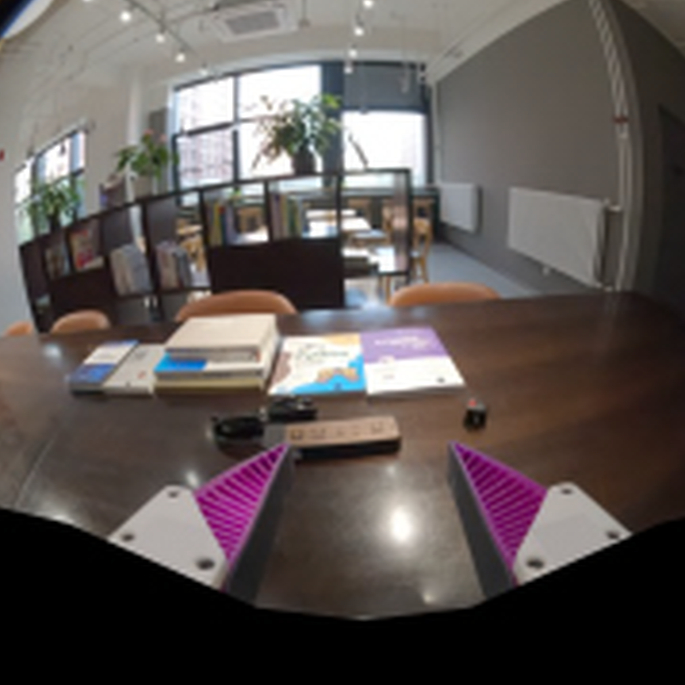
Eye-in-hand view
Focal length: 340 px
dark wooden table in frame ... yes
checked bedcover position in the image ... can't see any checked bedcover
